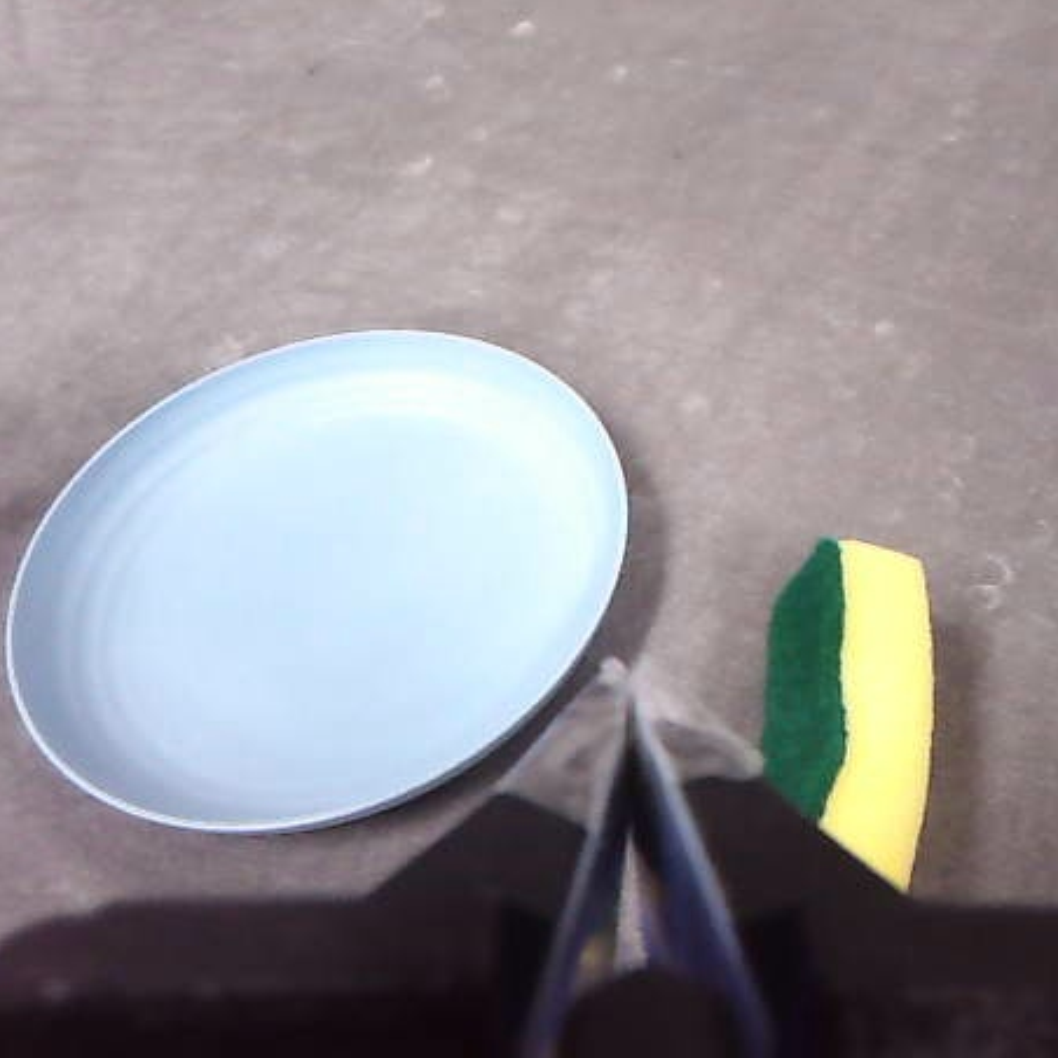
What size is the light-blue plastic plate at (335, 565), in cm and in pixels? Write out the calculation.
Real span ≈ 19.2 cm
Edges: (16, 702), (616, 463)
Span in the image = sqrt((616 - 16)^2 + (702 - 463)^2) = 646 px
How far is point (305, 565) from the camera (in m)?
0.36
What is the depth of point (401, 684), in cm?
32.6
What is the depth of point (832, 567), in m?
0.27
